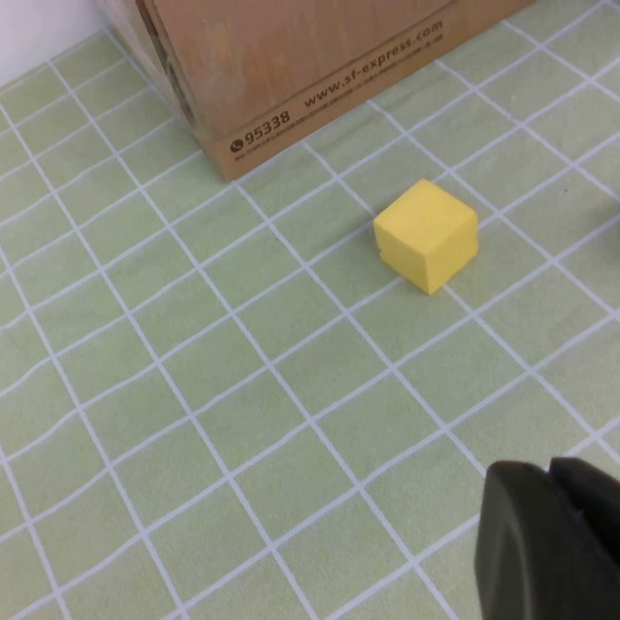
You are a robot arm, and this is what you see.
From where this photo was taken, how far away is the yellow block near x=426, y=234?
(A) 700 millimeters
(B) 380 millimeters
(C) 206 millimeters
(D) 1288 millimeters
(B)
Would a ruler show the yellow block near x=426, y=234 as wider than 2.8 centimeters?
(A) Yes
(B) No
(A)
